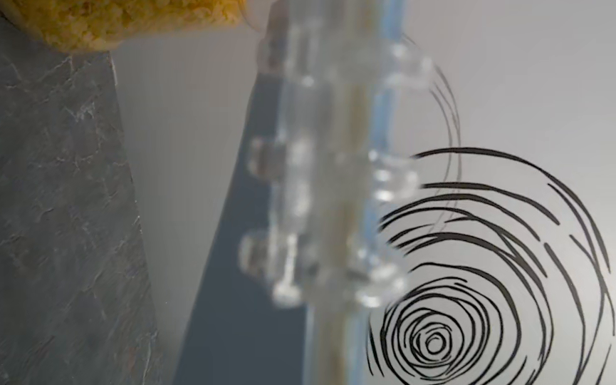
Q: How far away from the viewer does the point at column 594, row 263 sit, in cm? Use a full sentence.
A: From where the picture was taken, the point at column 594, row 263 is about 44.0 cm away.
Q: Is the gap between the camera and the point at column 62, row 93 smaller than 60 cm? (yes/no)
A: Yes.
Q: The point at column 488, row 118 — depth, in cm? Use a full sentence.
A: The depth of the point at column 488, row 118 is 41.2 cm.
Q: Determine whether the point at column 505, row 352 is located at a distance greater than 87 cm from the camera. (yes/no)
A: No.
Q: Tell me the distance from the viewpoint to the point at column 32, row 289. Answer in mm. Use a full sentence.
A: In this image, the depth of the point at column 32, row 289 is roughly 246 mm.
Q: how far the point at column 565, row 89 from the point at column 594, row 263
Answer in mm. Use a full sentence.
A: In the real scene, the point at column 565, row 89 and the point at column 594, row 263 are separated by 155 mm, point to point.
